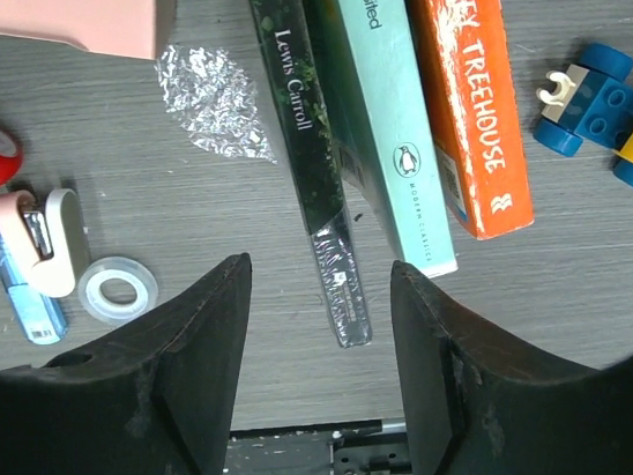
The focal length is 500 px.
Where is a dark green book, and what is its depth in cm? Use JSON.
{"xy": [343, 295], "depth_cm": 17.2}
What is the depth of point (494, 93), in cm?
17.0
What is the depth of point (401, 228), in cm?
18.9
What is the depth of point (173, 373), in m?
0.076
